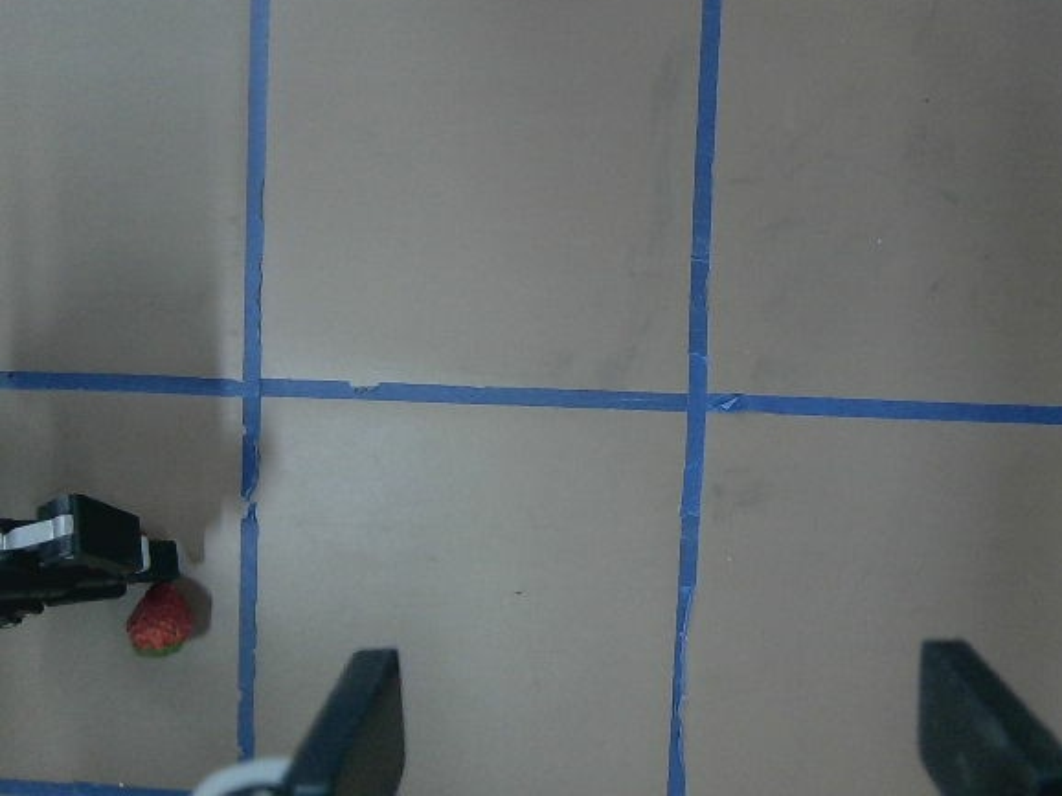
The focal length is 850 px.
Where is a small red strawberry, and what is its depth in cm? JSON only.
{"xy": [160, 620], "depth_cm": 45.5}
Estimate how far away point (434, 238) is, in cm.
46.2
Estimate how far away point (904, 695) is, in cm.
47.0
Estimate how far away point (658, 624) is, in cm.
47.2
